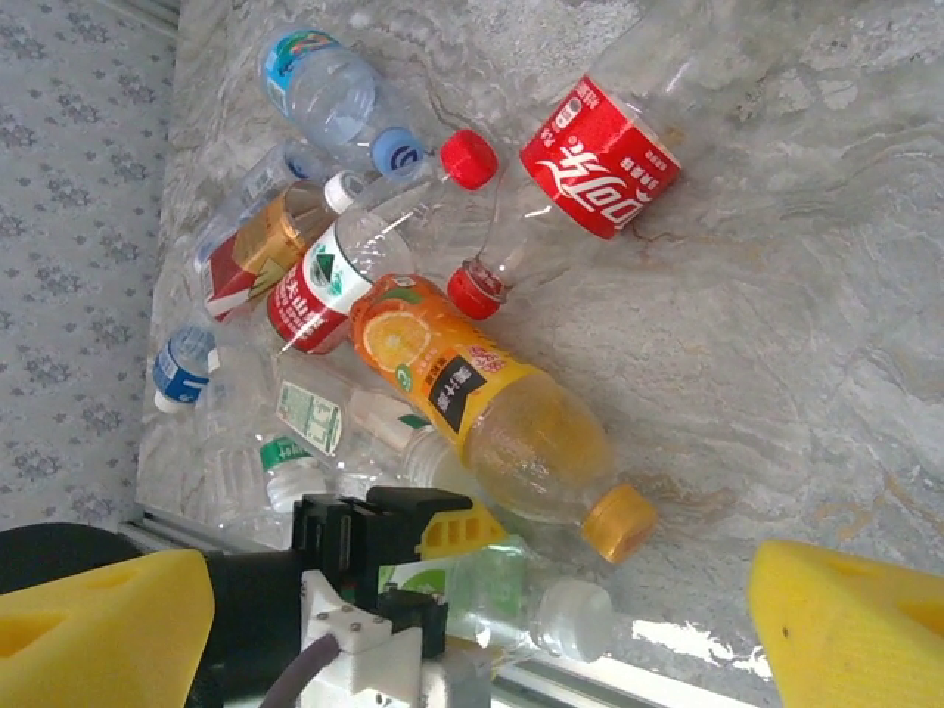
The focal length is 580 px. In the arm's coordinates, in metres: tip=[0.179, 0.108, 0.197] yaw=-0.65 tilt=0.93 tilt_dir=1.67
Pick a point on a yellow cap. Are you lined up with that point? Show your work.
Yellow cap: pixel (620, 524)
Spot straight below the gripper: (796, 500)
Error right in the picture ≈ -0.056 m
Error up in the picture ≈ -0.009 m
Picture right, in the arm's axes = (cos(yaw), sin(yaw)) = (cos(-0.65), sin(-0.65)) = (0.796, -0.605)
Picture up, in the arm's axes = (-sin(yaw), cos(yaw)) = (0.605, 0.796)
Move = error right × picture right + error up × picture up = -0.056 × (0.796, -0.605) + (-0.009) × (0.605, 0.796) = (-0.050, 0.027) m
Target = tip + move = (0.179, 0.108) + (-0.050, 0.027) = (0.129, 0.135) m
Distance to move = √((-0.050)² + 0.027²) = 0.057 m
Lined up (within 0.02 m)? 0.057 ≥ 0.02, so no
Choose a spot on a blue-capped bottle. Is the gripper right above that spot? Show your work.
Blue-capped bottle: pixel (332, 89)
Spot straight below the gripper: (796, 500)
Error right in the picture ≈ -0.243 m
Error up in the picture ≈ 0.273 m
Picture right, in the arm's axes = (cos(yaw), sin(yaw)) = (cos(-0.65), sin(-0.65)) = (0.796, -0.605)
Picture up, in the arm's axes = (-sin(yaw), cos(yaw)) = (0.605, 0.796)
Move = error right × picture right + error up × picture up = -0.243 × (0.796, -0.605) + 0.273 × (0.605, 0.796) = (-0.028, 0.364) m
Target = tip + move = (0.179, 0.108) + (-0.028, 0.364) = (0.151, 0.472) m
Distance to move = √((-0.028)² + 0.364²) = 0.365 m
Lined up (within 0.02 m)? 0.365 ≥ 0.02, so no
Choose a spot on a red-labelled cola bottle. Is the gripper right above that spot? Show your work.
Red-labelled cola bottle: pixel (598, 155)
Spot straight below the gripper: (796, 500)
Error right in the picture ≈ -0.045 m
Error up in the picture ≈ 0.144 m
Picture right, in the arm's axes = (cos(yaw), sin(yaw)) = (cos(-0.65), sin(-0.65)) = (0.796, -0.605)
Picture up, in the arm's axes = (-sin(yaw), cos(yaw)) = (0.605, 0.796)
Move = error right × picture right + error up × picture up = -0.045 × (0.796, -0.605) + 0.144 × (0.605, 0.796) = (0.051, 0.142) m
Target = tip + move = (0.179, 0.108) + (0.051, 0.142) = (0.230, 0.250) m
Distance to move = √(0.051² + 0.142²) = 0.151 m
Lined up (within 0.02 m)? 0.151 ≥ 0.02, so no
